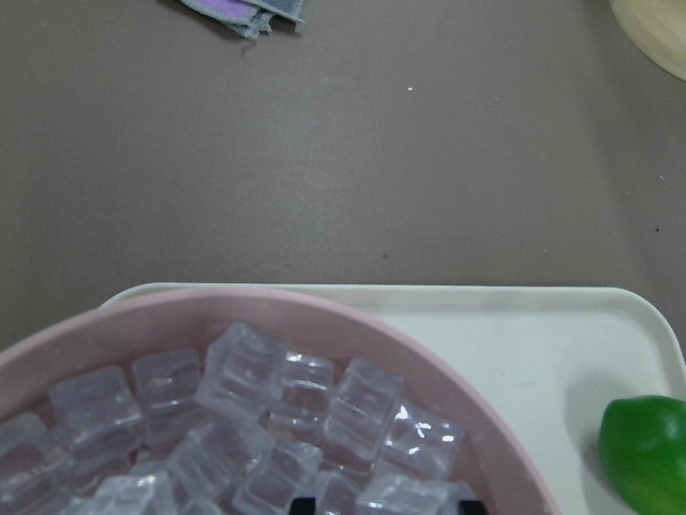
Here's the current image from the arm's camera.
[request] If the picture stays fixed, which way must the frame move to put the bowl seen at (118, 333) in the centre, left or right?
[reply] Left
[request] If this photo were mirrored side-to-side, on which side of centre would the ice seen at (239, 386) be: right or left?
[reply] Right
[request] As a diptych made by cutting this image in two, which panel omits the ice, right or left?
[reply] Right
